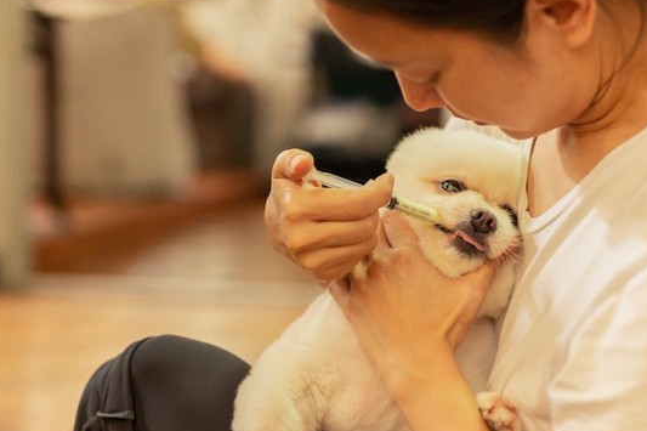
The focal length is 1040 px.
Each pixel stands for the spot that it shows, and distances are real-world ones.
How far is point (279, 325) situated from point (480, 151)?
1786 mm

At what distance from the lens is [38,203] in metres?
4.75

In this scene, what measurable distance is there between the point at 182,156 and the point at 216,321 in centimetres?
238

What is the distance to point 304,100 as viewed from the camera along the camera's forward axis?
6.16m

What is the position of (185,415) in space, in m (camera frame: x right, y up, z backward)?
(-0.15, -0.21, -1.10)

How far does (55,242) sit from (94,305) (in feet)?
3.18

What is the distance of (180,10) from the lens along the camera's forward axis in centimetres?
592

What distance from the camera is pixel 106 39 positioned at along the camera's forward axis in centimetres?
478

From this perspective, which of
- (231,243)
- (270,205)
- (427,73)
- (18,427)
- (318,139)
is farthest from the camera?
(318,139)

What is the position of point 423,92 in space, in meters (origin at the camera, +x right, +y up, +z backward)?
(0.08, 0.10, -0.83)

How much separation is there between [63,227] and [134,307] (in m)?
1.28

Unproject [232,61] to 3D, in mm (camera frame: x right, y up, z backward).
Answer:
(-540, 915, -6190)

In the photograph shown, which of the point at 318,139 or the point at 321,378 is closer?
the point at 321,378

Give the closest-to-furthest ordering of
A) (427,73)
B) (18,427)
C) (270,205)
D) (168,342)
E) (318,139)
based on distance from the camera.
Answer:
(427,73)
(270,205)
(168,342)
(18,427)
(318,139)

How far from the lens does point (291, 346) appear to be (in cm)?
104

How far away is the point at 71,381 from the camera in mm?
2253

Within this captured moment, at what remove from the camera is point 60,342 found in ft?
8.39

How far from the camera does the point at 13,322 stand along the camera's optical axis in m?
2.76

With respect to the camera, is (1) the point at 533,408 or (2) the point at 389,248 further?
(2) the point at 389,248

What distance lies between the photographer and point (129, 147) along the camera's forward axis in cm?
490

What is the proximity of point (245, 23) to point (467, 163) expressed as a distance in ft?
17.5

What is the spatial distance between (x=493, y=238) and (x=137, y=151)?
4119mm

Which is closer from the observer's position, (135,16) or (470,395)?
(470,395)
